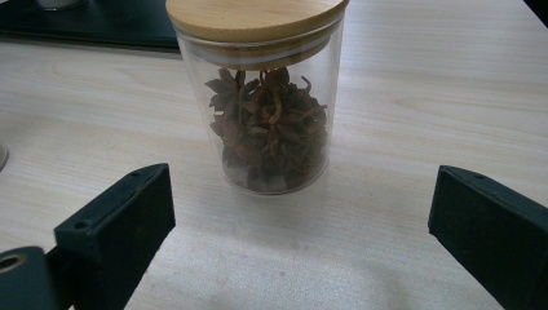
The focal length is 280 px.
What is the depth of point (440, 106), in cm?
18.2
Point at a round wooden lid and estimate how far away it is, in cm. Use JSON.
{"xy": [221, 21], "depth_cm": 8.7}
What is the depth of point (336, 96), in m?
0.20
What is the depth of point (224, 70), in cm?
9.5
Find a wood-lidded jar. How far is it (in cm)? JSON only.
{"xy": [259, 45], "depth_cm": 8.6}
